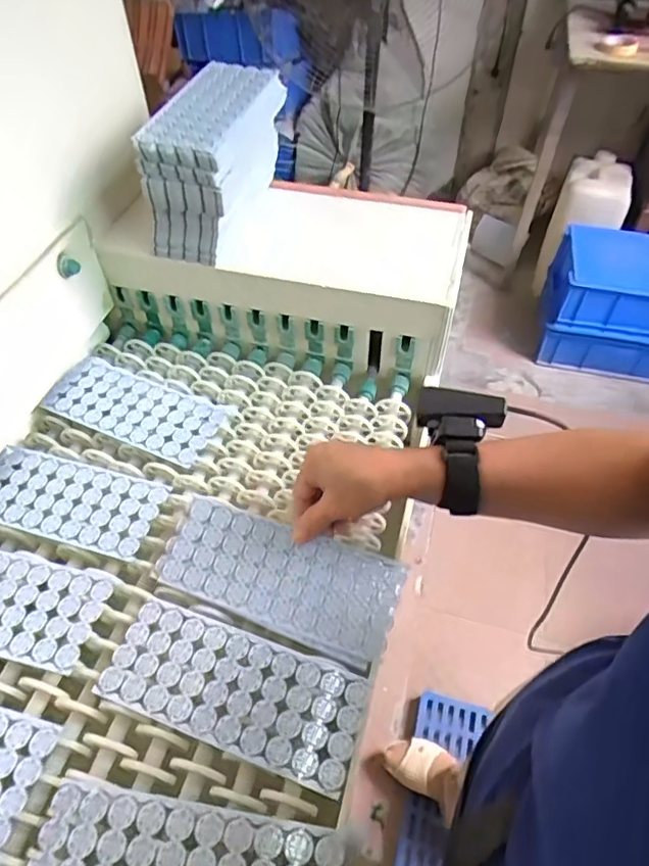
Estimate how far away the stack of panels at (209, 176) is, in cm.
67.5
